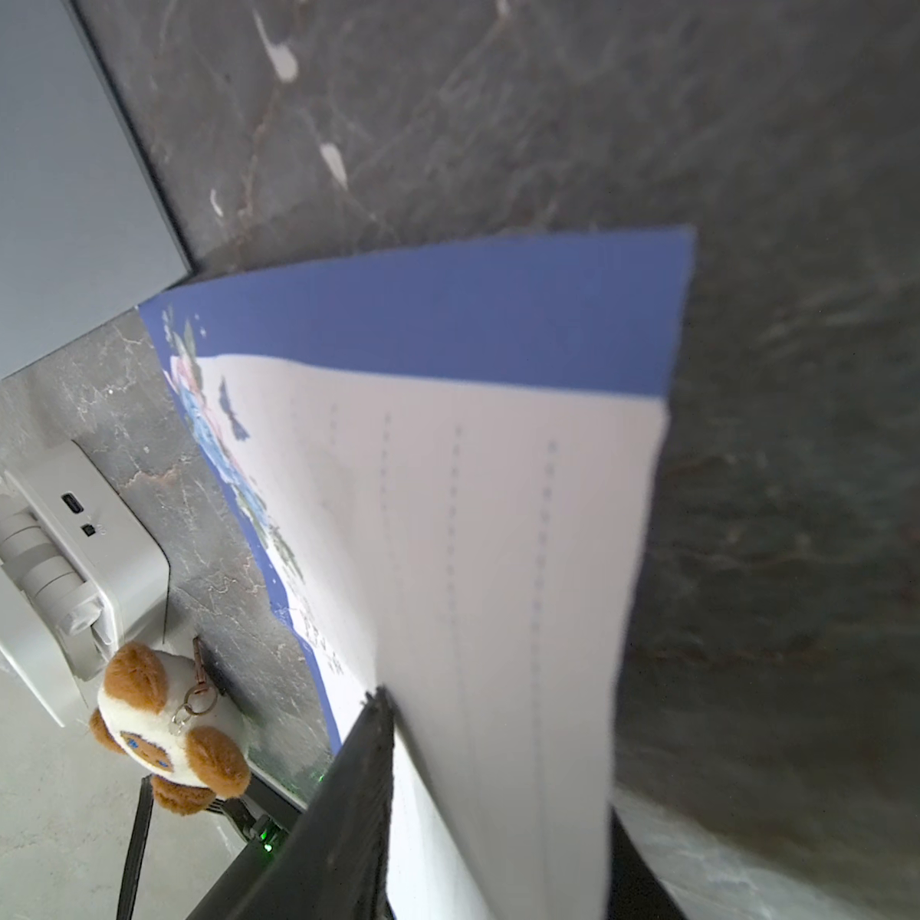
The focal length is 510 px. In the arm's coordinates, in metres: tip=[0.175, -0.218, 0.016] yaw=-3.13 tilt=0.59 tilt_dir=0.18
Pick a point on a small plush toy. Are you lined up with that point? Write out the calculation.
Small plush toy: at (168, 741)
Going straight down, the gripper lands at: (456, 730)
Offset right in the picture ~ -0.140 m
Offset up in the picture ~ -0.125 m
Picture right, in the arm's axes = (cos(yaw), sin(yaw)) = (cos(-3.13), sin(-3.13)) = (-1.000, -0.012)
Picture up, in the arm's axes = (-sin(yaw), cos(yaw)) = (0.012, -1.000)
Move = offset right * picture right + offset up * picture up = -0.140 * (-1.000, -0.012) + (-0.125) * (0.012, -1.000) = (0.139, 0.127) m
Target = tip + move = (0.175, -0.218) + (0.139, 0.127) = (0.314, -0.091) m
Length of the move = sqrt(0.139**2 + 0.127**2) = 0.188 m
Lined up (within 0.02 m)? 0.188 >= 0.02, so no
